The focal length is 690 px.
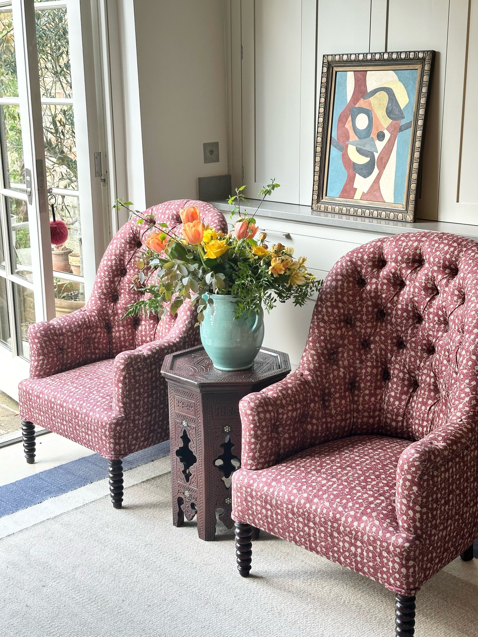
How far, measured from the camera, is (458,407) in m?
1.90

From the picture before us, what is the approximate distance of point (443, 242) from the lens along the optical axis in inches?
83.1

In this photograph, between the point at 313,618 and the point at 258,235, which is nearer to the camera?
the point at 313,618

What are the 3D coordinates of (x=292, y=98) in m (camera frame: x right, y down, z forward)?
(0.24, -0.99, 3.12)

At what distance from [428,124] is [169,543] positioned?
1803mm

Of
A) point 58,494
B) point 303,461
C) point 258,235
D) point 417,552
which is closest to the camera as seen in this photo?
point 417,552

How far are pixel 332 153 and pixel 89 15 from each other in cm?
129

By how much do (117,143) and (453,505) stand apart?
2.27m

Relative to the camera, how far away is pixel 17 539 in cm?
236

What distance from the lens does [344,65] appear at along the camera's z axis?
2814mm

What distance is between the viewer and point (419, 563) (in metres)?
1.67

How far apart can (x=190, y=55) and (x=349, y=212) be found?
1135 mm

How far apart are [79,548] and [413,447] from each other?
122 centimetres

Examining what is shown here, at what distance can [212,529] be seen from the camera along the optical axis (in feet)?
7.64

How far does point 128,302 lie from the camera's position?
9.64ft

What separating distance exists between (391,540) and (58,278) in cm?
237

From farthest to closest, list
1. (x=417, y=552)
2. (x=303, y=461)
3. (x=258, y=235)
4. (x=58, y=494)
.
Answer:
(x=258, y=235)
(x=58, y=494)
(x=303, y=461)
(x=417, y=552)

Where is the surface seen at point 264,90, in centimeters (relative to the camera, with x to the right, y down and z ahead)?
(12, -106, 323)

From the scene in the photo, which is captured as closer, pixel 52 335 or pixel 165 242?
pixel 165 242

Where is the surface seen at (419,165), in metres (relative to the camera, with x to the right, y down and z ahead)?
(0.68, -0.58, 2.63)

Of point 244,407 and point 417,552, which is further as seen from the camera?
point 244,407

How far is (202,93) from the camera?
334 cm

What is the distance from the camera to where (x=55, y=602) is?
80.0 inches
